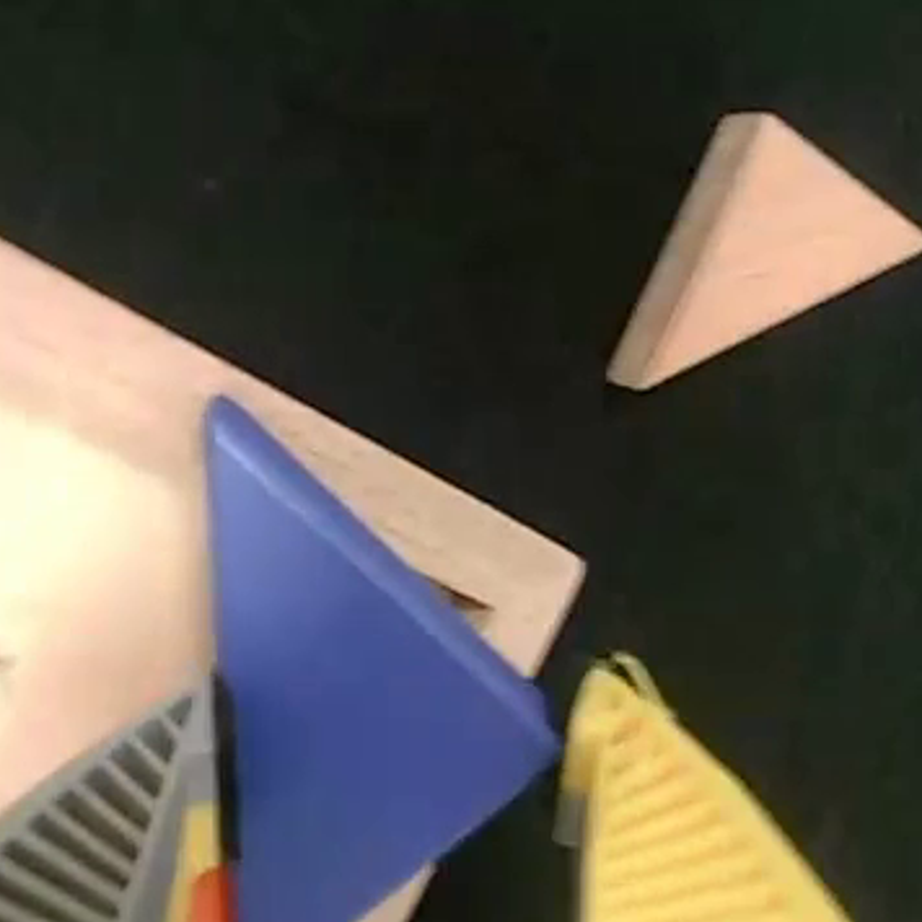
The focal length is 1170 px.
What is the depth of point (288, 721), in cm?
12.3
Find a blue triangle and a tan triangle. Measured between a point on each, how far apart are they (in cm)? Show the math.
Blue triangle: at (384, 731), depth ≈ 12.2 cm
Tan triangle: at (775, 234), depth ≈ 14.6 cm
Offset across the image ≈ 7.6 cm
Depth offset = 14.6 − 12.2 = 2.4 cm
Total distance = √(offset across the image² + depth offset²) = √(7.6² + 2.4²) = 8.0 cm
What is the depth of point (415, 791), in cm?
12.4
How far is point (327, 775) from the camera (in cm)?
12.5
